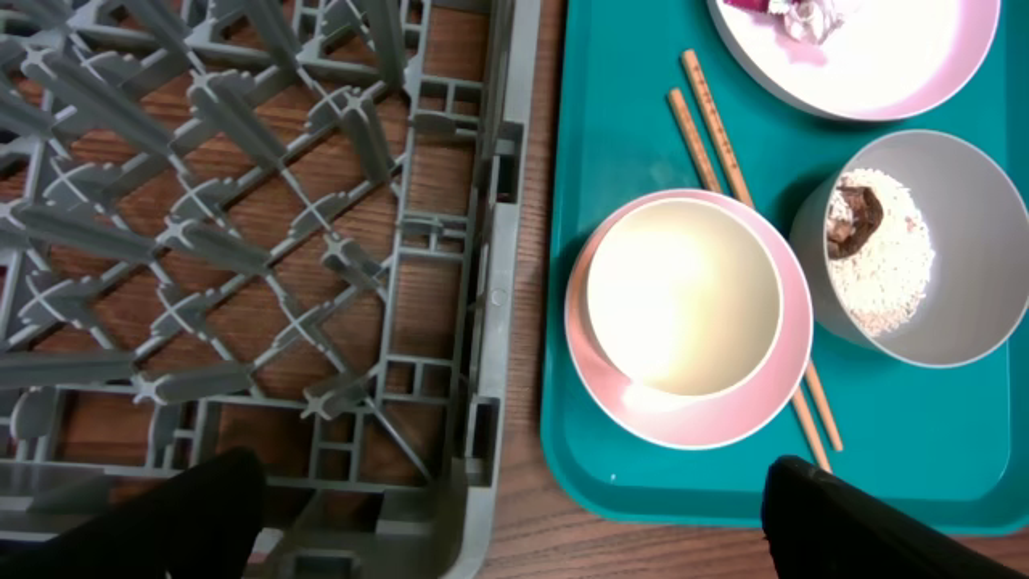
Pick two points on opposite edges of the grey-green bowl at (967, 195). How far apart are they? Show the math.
Actual span: about 12.1 cm
Edge pixels: (909, 131), (909, 362)
Span in the image = 362 - 131 = 231 px
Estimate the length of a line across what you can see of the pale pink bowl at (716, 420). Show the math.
Actual span: about 11.5 cm
Edge pixels: (601, 407), (776, 232)
Span in the image = sqrt((776 - 601)^2 + (407 - 232)^2) = 247 px
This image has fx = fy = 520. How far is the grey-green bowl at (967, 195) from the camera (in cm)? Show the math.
Depth = focal length * actual span / span in the image = 520 * 12.1 / 231 = 27.2 cm
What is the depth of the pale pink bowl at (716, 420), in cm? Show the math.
Depth = focal length * actual span / span in the image = 520 * 11.5 / 247 = 24.2 cm
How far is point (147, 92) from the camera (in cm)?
26.1
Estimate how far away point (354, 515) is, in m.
0.25
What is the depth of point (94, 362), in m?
0.21
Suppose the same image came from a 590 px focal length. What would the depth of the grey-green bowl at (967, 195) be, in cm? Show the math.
Depth = focal length * actual span / span in the image = 590 * 12.1 / 231 = 30.9 cm
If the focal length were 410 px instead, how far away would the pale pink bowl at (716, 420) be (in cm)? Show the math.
Depth = focal length * actual span / span in the image = 410 * 11.5 / 247 = 19.1 cm
